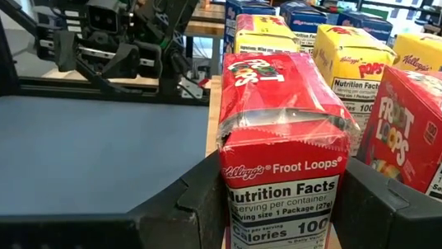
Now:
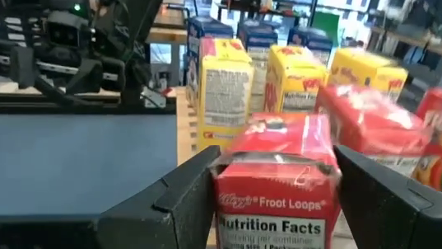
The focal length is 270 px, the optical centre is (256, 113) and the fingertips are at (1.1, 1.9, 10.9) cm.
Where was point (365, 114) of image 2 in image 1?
out of view
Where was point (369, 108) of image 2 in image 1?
out of view
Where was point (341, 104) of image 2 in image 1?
[415, 88]
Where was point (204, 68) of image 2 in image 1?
[238, 43]
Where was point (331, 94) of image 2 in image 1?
[401, 76]
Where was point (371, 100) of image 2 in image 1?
out of view
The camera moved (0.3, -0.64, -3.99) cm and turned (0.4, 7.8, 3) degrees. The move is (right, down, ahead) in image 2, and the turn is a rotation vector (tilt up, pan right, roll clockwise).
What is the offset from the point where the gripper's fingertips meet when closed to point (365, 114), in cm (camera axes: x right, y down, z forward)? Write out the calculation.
In image 1: out of view, so can't triangulate
Estimated depth: about 15.7 cm
Right of the camera = (x - centre x) * depth / focal length = (365 - 256) * 15.7 / 270 = 6.3 cm
Down from the camera = (y - centre y) * depth / focal length = (114 - 113) * 15.7 / 270 = 0.1 cm
From the fingertips = (right, down, depth) - fingertips = (6.3, 0.1, 15.7) - (1.1, 1.9, 10.9) = (5.2, -1.8, 4.8) cm
Between the fingers? no
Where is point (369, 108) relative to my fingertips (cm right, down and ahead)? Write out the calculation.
In image 1: out of view, so can't triangulate
Estimated depth: about 16.3 cm
Right of the camera = (x - centre x) * depth / focal length = (369 - 256) * 16.3 / 270 = 6.8 cm
Down from the camera = (y - centre y) * depth / focal length = (108 - 113) * 16.3 / 270 = -0.3 cm
From the fingertips = (right, down, depth) - fingertips = (6.8, -0.3, 16.3) - (1.1, 1.9, 10.9) = (5.7, -2.2, 5.4) cm
Between the fingers? no
